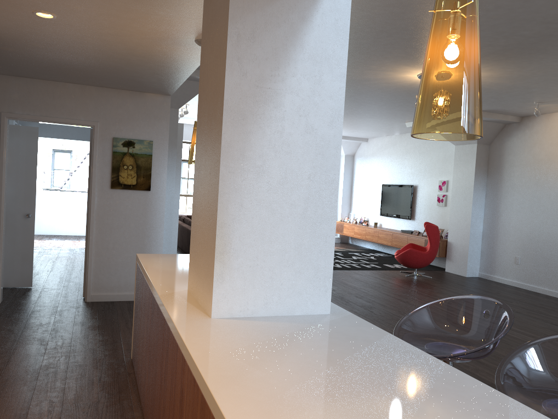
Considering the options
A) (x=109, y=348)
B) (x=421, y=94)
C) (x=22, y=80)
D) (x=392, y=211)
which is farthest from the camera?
(x=392, y=211)

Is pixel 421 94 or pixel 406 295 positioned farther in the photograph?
pixel 406 295

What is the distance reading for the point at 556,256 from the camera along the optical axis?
7.87 meters

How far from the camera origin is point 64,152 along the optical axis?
26.3 meters

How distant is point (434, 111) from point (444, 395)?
944 millimetres

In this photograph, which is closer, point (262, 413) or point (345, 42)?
point (262, 413)

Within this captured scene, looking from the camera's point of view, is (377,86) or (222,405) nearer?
(222,405)

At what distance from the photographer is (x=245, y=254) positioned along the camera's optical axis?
2.24 meters

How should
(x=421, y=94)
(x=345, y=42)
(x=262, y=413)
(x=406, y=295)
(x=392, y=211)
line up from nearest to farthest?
1. (x=421, y=94)
2. (x=262, y=413)
3. (x=345, y=42)
4. (x=406, y=295)
5. (x=392, y=211)

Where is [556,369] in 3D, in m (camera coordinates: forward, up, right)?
(1.81, -0.60, 1.04)

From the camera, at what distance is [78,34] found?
11.7ft

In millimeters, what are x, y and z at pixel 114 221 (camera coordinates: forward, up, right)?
(5757, -146, -1945)

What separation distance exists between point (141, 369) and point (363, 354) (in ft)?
6.30

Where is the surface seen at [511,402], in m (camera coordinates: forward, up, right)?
(1.48, -0.59, 0.71)

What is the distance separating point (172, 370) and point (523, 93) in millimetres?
6476

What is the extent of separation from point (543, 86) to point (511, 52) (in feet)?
5.56

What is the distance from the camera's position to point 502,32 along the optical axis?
436cm

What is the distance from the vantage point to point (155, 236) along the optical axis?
5.94 metres

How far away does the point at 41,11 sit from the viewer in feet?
10.2

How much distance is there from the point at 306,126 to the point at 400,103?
6177 mm

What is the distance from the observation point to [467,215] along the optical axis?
9336 millimetres

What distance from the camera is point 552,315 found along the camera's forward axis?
21.3ft

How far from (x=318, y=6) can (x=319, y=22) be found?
7 centimetres
